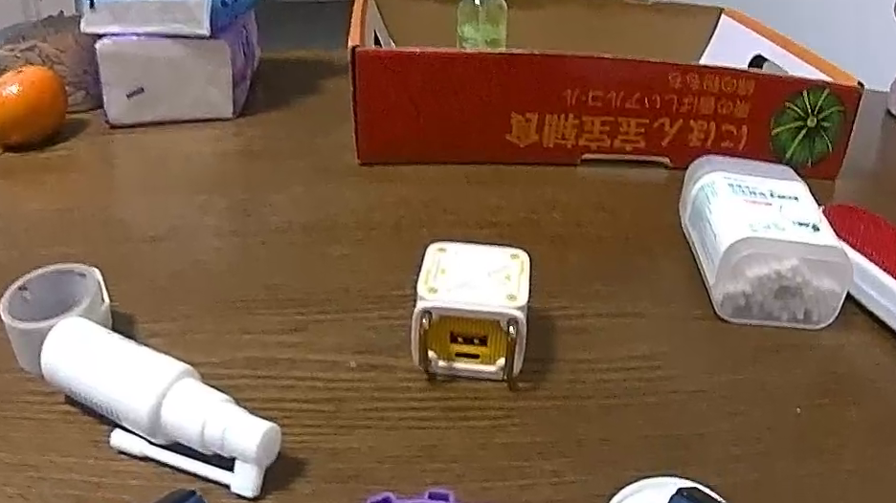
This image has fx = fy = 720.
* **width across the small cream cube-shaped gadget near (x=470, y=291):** 4 centimeters
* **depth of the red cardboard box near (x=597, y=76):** 39 centimeters
